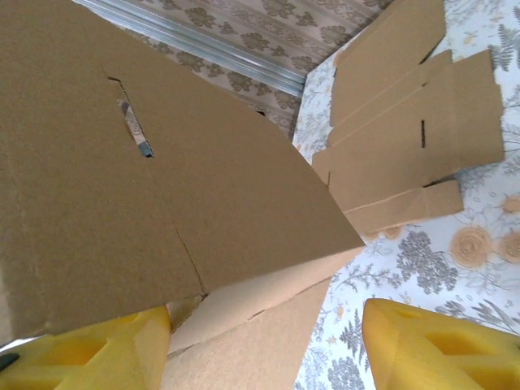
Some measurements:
**Say right or left: where is the box at (416, 121) relative to the gripper jaws in the photo?**
Right.

**Tell me the move, in the camera's own directions (left/right, up/down, forward/back), that brings the box at (416, 121) to where the cardboard at (114, 231) is. Round it.**
23 cm to the left, 10 cm down and 32 cm back.

